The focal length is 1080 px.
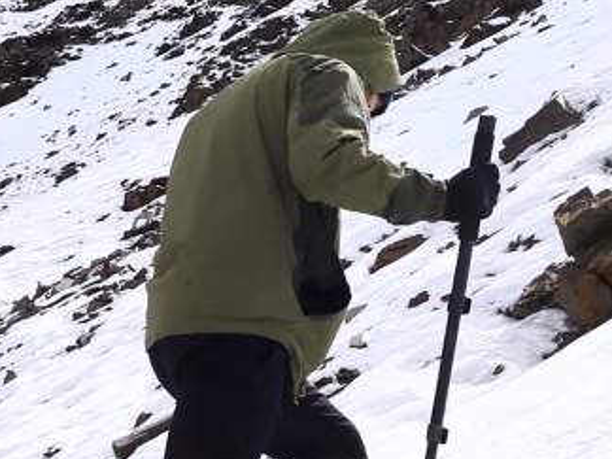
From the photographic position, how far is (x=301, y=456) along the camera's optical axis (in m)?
3.15

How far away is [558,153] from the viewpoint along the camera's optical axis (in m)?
10.5

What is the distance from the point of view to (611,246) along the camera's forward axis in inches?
284

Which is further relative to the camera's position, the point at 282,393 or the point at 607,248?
the point at 607,248

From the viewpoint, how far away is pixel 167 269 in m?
2.82

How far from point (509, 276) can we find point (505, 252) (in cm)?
65

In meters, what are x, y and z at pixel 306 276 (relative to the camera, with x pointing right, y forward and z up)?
(0.00, 2.82, -0.12)

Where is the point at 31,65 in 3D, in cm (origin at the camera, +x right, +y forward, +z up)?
(-1019, 3956, 609)

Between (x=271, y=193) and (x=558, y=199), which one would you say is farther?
(x=558, y=199)

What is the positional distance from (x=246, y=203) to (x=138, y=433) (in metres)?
6.17

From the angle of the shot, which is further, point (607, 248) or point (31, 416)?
point (31, 416)

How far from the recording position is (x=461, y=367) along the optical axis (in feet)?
22.9

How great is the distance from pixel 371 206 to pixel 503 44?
15.8 metres

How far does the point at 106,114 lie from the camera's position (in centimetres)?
3040

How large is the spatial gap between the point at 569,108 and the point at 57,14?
1508 inches

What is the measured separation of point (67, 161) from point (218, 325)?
2510 centimetres

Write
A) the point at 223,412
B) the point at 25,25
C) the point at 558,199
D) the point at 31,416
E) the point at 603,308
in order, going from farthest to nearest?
the point at 25,25 → the point at 31,416 → the point at 558,199 → the point at 603,308 → the point at 223,412

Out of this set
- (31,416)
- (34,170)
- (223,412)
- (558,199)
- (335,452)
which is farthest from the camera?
(34,170)

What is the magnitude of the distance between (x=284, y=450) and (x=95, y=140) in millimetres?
25622

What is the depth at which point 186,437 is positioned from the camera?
8.67 ft

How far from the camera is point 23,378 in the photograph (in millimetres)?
12427

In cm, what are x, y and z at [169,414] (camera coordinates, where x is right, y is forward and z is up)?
(-111, 866, -150)

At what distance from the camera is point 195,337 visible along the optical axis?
2690 mm
